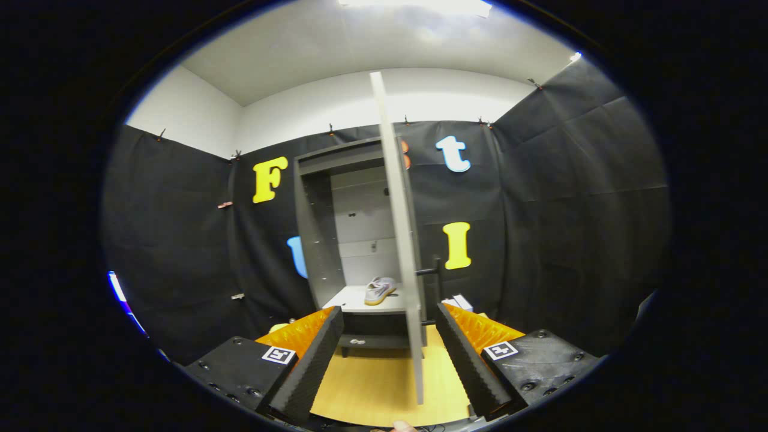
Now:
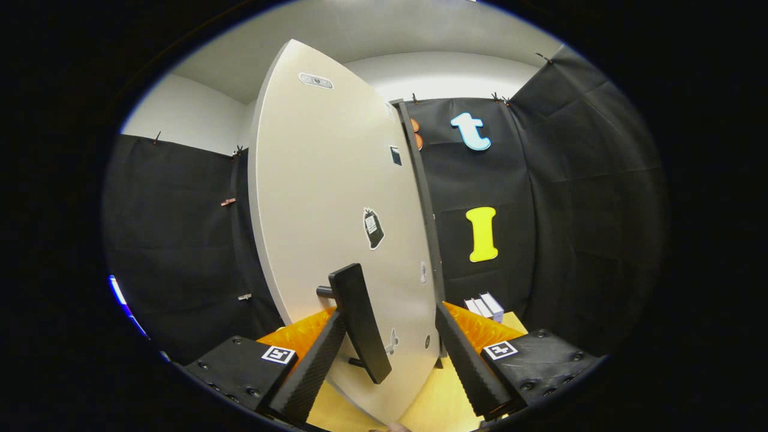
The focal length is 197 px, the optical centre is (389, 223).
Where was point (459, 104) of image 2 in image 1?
[446, 126]
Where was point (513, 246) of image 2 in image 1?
[484, 257]
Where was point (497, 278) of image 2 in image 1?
[468, 284]
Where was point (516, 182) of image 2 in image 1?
[490, 200]
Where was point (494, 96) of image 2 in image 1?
[479, 119]
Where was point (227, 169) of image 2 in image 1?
[225, 173]
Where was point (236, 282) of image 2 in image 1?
[230, 282]
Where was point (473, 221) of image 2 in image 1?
[449, 234]
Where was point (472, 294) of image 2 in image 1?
[447, 297]
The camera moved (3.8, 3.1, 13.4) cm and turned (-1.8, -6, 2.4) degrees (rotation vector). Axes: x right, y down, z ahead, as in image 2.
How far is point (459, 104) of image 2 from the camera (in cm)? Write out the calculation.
In image 1: (446, 126)
Lens distortion: too large to triangulate
Estimated depth ≈ 88.0 cm
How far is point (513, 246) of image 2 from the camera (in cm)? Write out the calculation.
In image 1: (484, 257)
Lens distortion: too large to triangulate
Estimated depth ≈ 88.2 cm
